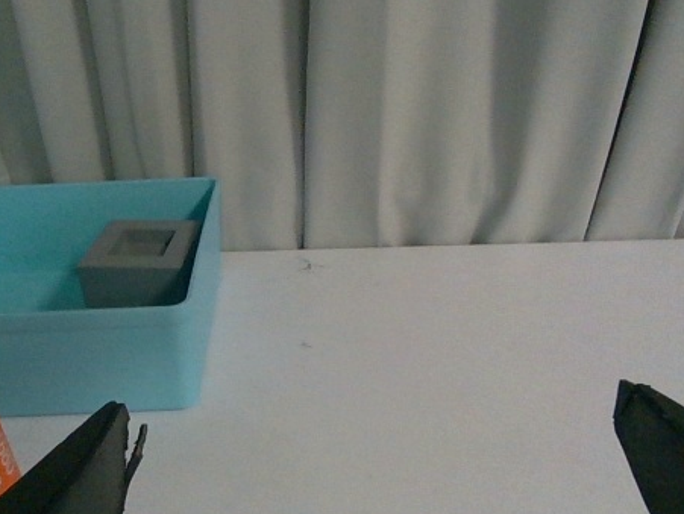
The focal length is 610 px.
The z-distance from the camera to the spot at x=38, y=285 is 0.62 m.
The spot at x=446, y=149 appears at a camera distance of 0.64 m.
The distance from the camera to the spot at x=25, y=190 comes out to 0.60 m.
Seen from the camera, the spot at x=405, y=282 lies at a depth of 0.64 m.
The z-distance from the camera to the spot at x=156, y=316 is 0.41 m.
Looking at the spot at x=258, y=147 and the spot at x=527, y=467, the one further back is the spot at x=258, y=147.
